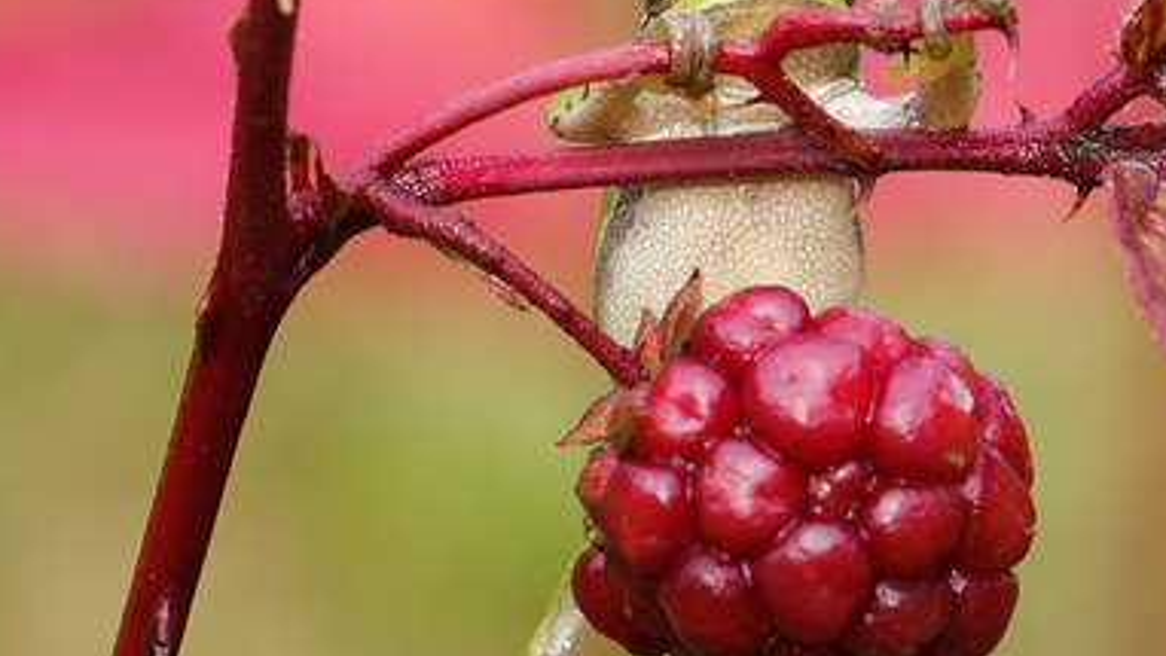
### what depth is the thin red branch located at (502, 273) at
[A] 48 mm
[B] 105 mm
B

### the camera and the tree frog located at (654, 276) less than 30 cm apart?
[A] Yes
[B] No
A

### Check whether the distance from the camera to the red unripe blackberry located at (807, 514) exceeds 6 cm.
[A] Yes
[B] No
A

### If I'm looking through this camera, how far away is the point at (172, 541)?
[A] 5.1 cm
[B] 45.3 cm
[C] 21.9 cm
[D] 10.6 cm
D

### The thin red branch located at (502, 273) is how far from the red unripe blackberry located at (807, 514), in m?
0.015 m

